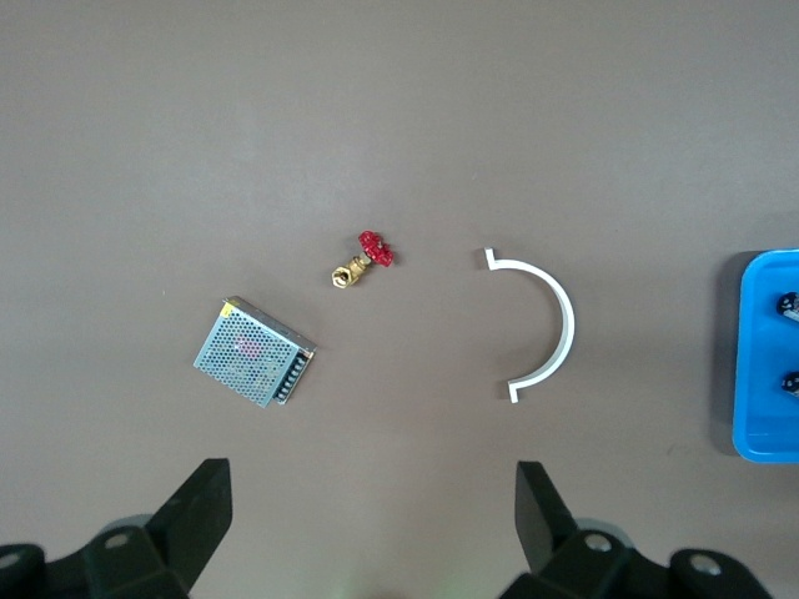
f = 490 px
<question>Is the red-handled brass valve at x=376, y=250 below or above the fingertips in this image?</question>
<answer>Above.</answer>
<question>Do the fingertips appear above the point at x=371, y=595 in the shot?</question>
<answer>Yes.</answer>
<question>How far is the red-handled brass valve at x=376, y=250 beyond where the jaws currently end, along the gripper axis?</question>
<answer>About 41.9 centimeters.</answer>
